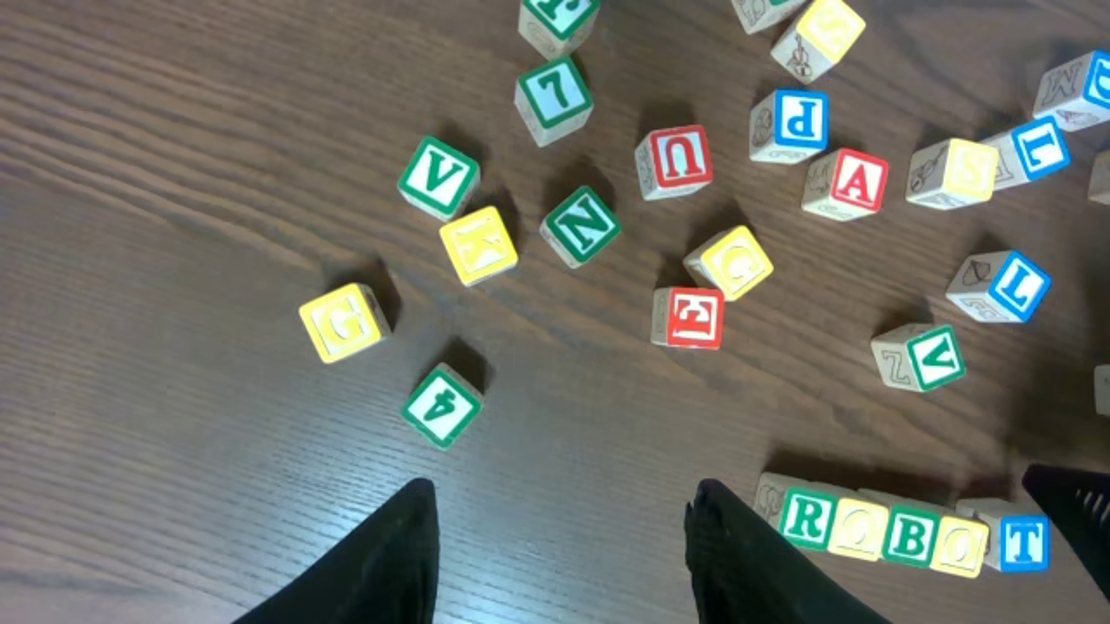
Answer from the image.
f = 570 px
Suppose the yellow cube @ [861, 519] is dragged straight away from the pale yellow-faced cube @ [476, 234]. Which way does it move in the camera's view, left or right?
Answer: right
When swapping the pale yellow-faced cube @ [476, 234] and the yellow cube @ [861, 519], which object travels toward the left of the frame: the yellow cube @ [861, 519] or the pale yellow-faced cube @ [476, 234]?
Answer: the yellow cube
